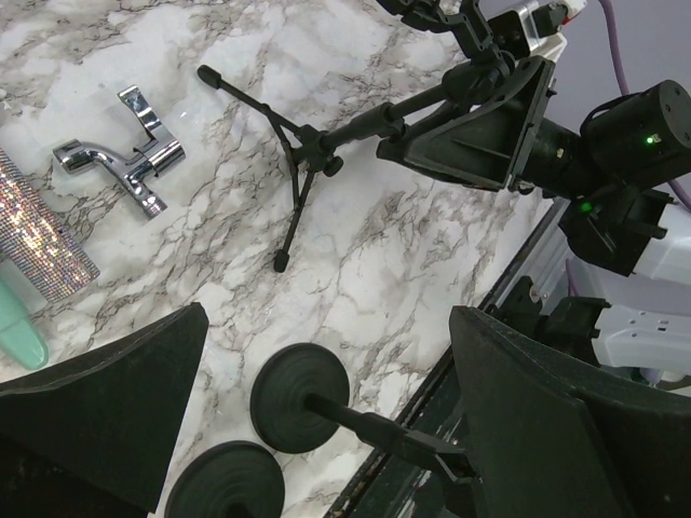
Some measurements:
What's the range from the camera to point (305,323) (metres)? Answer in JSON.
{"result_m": 0.442}
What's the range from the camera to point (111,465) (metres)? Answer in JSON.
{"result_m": 0.089}
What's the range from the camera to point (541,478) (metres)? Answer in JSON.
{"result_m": 0.081}
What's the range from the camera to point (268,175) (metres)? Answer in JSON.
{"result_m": 0.421}
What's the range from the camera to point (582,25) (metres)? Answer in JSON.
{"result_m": 0.589}
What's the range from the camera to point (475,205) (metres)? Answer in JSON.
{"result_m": 0.614}
